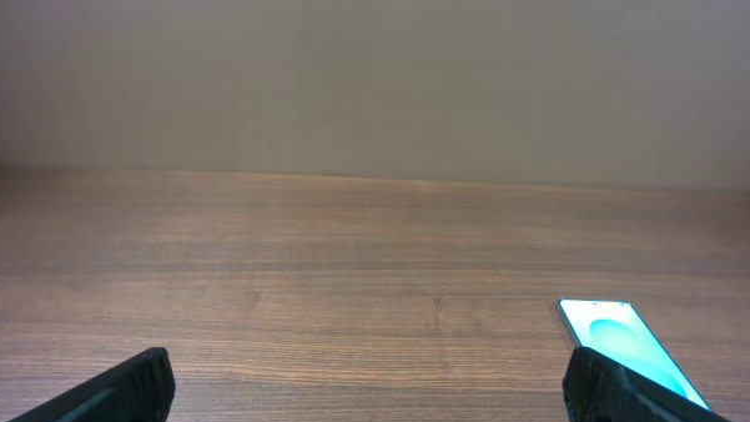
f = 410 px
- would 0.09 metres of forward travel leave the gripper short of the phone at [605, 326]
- yes
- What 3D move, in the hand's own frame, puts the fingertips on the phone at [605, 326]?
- 8.1 inches to the right, 6.4 inches down, 8.2 inches forward
